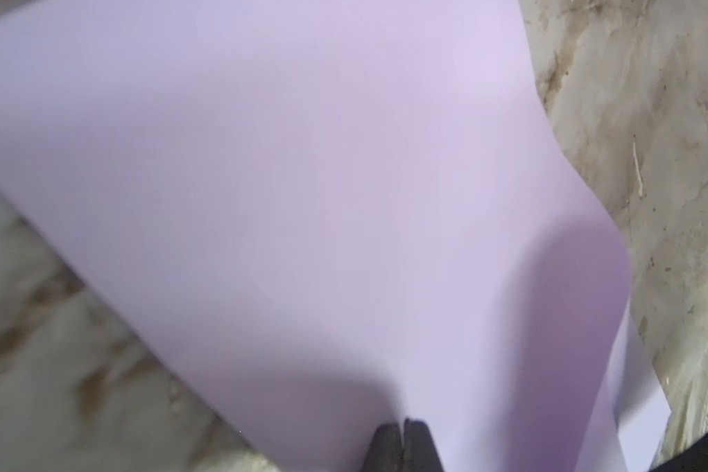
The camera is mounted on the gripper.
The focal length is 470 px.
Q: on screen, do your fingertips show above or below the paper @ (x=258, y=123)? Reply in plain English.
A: In the camera image, the fingertips are below the paper @ (x=258, y=123).
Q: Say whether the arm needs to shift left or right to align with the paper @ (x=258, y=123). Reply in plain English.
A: The lateral correction needed for the paper @ (x=258, y=123) is to the left.
